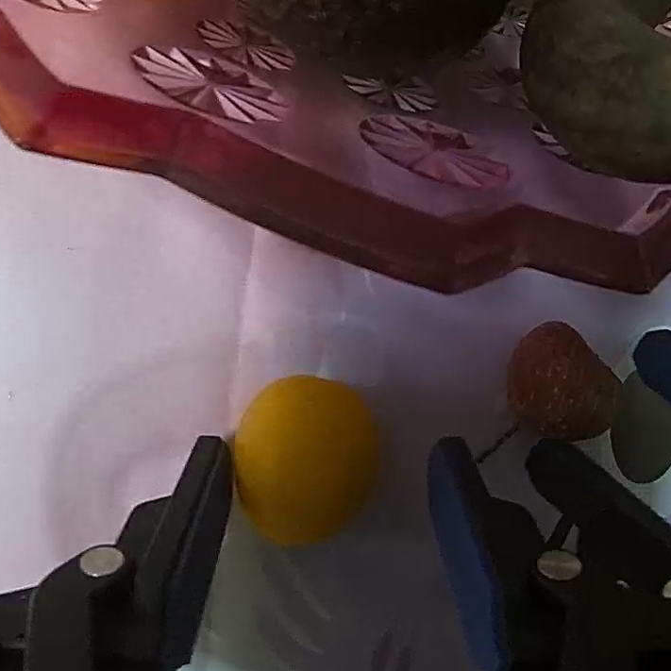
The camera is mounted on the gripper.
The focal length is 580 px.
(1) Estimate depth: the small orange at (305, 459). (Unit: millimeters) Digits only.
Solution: 111
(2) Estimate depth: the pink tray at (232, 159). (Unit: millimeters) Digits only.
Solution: 68
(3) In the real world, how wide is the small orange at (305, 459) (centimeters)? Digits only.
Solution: 3
